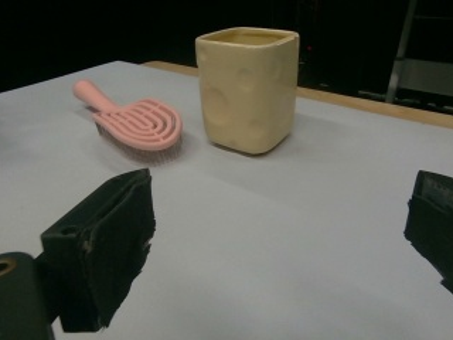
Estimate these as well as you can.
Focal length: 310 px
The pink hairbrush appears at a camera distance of 12.6 in.
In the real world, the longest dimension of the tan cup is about 5.4 in.
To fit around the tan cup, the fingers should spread 3.7 in.
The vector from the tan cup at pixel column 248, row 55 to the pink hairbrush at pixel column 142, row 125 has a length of 5.3 in.
